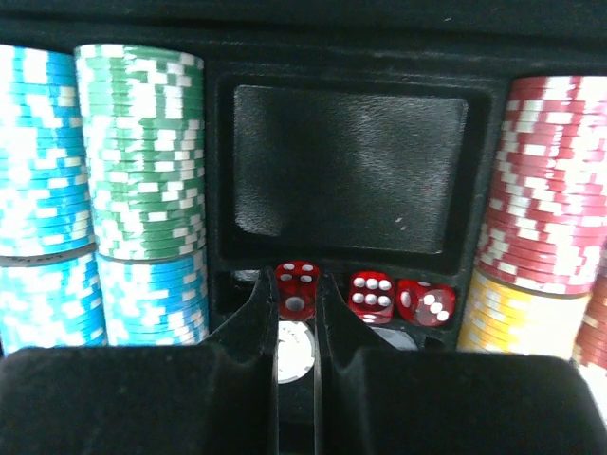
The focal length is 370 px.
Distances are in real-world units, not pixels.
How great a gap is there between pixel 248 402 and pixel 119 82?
0.327ft

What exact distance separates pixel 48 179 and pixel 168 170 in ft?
0.139

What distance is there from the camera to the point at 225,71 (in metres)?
0.126

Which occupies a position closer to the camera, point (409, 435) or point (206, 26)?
point (409, 435)

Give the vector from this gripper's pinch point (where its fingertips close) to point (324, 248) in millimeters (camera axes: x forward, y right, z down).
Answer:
(13, 11, -12)

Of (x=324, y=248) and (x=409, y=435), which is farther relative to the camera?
(x=324, y=248)

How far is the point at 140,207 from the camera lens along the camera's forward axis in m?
0.120

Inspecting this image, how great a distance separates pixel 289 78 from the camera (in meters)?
0.135

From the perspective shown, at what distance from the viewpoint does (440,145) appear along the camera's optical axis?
148 mm

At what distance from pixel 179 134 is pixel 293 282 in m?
0.070

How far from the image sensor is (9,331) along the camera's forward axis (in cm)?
13.6

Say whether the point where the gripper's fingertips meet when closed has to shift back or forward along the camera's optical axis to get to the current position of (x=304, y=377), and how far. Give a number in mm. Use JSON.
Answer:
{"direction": "forward", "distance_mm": 32}

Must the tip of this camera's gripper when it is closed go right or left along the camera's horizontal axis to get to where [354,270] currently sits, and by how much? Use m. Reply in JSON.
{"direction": "right", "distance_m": 0.023}

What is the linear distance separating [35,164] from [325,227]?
10.7 centimetres

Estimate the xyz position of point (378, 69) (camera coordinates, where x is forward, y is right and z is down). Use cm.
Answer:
(12.2, 2.5, -5.3)

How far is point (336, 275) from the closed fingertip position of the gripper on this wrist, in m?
0.018

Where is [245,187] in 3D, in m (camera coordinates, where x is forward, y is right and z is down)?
(0.156, -0.025, -0.018)

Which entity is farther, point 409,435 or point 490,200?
point 490,200

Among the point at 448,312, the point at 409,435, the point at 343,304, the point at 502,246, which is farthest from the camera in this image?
the point at 448,312

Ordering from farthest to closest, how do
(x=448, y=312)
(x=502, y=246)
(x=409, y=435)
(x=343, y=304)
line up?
1. (x=448, y=312)
2. (x=502, y=246)
3. (x=343, y=304)
4. (x=409, y=435)

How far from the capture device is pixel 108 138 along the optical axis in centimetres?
11.4

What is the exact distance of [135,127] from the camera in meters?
0.112

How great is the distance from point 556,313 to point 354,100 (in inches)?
4.13

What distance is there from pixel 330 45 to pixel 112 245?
9.6 cm

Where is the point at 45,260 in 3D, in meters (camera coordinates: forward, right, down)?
(0.135, -0.095, 0.011)

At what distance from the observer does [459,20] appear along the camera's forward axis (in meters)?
0.107

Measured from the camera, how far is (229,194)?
15.2 centimetres
